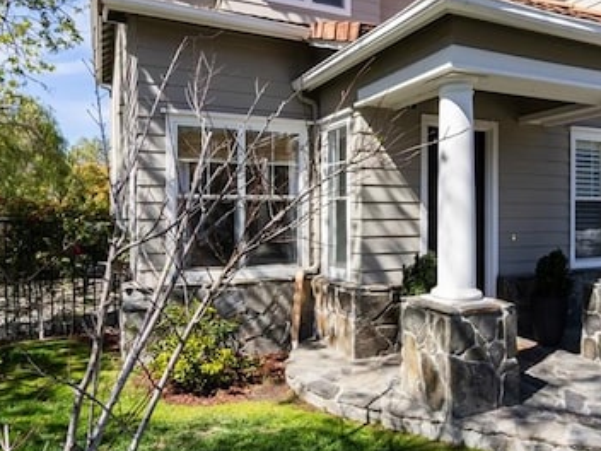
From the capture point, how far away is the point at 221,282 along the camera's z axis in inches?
87.6

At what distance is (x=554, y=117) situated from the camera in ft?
21.6

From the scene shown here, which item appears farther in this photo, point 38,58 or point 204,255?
point 38,58

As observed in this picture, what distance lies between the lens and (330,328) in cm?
671

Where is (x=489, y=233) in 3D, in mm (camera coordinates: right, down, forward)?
(2797, 110, 7138)

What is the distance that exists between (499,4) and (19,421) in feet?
19.2

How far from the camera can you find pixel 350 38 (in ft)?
20.0

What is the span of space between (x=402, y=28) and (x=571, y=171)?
4.61 metres

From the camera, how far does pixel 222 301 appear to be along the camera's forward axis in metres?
6.84

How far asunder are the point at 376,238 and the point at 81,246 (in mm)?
4960

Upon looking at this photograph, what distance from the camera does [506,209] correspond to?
7227mm

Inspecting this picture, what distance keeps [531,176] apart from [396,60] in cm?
344

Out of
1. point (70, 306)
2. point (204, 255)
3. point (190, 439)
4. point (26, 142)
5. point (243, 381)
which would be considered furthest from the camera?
point (26, 142)

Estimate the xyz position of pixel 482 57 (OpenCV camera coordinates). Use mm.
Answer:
(1695, -1561, 4446)

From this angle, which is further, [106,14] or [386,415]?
[106,14]

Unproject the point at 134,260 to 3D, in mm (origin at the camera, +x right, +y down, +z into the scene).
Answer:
(-2071, 433, 6700)

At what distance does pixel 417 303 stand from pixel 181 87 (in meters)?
4.13

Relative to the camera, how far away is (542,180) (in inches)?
293

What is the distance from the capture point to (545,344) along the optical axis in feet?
21.8

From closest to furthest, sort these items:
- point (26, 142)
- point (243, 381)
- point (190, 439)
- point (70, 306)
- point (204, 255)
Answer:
point (190, 439)
point (243, 381)
point (204, 255)
point (70, 306)
point (26, 142)

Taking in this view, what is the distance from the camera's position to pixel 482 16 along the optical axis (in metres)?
4.32

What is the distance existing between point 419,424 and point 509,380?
0.95 meters
